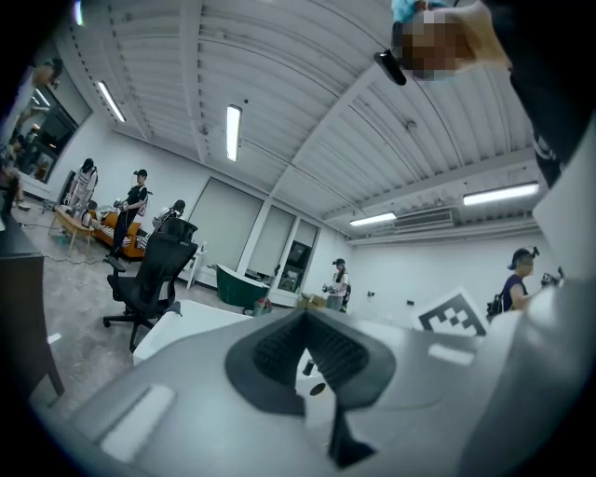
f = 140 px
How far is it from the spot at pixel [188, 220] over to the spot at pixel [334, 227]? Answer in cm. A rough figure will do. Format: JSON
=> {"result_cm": 404}
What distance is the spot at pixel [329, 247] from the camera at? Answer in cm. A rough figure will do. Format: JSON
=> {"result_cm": 437}
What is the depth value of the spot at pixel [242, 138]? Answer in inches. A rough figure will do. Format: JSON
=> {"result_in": 74}
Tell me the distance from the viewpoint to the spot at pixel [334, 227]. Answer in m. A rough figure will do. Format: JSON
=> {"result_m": 4.37}
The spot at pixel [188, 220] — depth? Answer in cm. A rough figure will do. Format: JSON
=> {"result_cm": 274}
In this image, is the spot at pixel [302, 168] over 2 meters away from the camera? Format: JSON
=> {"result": true}
